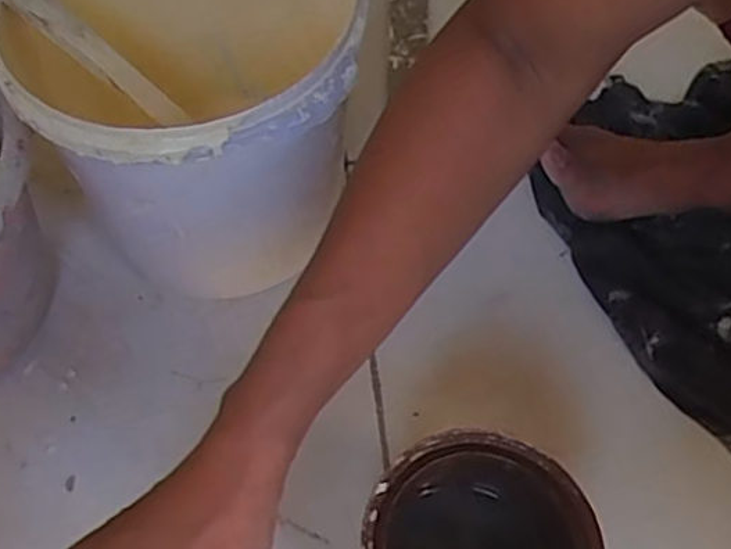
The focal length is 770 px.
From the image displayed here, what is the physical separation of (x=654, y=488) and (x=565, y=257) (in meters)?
0.167

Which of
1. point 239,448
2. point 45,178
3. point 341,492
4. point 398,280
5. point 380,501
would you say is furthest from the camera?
point 45,178

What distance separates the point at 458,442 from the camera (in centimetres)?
37.6

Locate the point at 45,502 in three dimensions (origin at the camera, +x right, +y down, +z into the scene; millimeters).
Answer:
(-200, 143, 478)

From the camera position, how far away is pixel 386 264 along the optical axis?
0.321 metres

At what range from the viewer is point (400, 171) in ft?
1.057

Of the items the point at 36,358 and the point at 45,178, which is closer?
the point at 36,358

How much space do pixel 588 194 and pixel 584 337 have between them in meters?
0.106

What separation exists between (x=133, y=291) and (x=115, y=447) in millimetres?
114

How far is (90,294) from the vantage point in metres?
0.553

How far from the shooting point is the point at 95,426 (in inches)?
19.81

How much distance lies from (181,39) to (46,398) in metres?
0.272

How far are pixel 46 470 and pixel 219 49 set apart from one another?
0.324m

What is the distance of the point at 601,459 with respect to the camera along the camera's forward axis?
0.492 meters

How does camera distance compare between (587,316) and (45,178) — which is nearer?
(587,316)

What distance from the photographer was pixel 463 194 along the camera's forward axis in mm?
335

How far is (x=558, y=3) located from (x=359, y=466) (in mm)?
299

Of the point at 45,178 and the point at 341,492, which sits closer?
the point at 341,492

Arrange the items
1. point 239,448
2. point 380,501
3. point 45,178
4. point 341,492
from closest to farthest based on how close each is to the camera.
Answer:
point 239,448
point 380,501
point 341,492
point 45,178

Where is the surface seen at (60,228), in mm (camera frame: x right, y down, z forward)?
(-224, -34, 555)

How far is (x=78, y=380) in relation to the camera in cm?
51.8

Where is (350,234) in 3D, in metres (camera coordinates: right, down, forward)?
(-0.006, -0.016, 0.317)

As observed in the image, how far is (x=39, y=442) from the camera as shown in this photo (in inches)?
19.54
